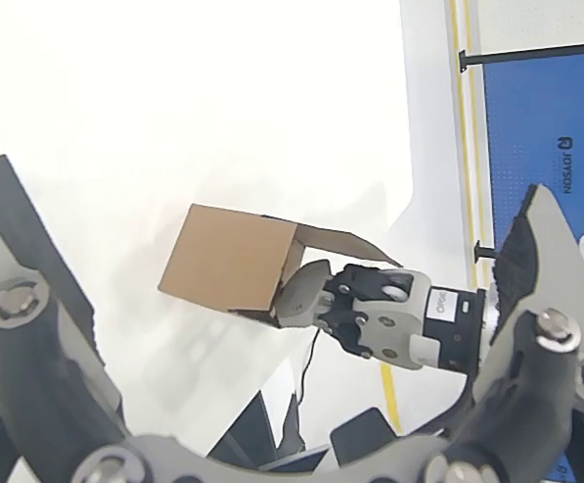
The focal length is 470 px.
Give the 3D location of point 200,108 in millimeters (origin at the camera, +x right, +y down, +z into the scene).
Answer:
(-83, -119, 410)

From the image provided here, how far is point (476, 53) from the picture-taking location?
9.814ft

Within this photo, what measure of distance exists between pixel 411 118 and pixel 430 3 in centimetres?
74.5

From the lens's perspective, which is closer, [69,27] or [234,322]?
[69,27]

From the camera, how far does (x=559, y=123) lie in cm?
290.4

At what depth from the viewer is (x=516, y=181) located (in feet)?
10.62

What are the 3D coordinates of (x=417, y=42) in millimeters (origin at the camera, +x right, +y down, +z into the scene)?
(696, -1091, 2462)

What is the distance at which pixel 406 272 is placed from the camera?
34.6cm

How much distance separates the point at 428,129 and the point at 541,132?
87.9 cm

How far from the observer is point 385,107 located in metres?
0.76

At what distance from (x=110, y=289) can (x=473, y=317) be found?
263mm

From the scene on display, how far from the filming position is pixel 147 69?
35.4cm

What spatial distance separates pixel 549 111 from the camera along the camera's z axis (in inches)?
114.09

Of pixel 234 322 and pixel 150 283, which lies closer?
pixel 150 283

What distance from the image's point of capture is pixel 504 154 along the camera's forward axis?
319.3 centimetres

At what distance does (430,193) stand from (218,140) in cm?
255.8

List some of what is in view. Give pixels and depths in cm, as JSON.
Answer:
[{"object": "brown carton", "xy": [228, 261], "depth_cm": 38.1}]

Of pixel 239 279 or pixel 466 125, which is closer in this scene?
pixel 239 279
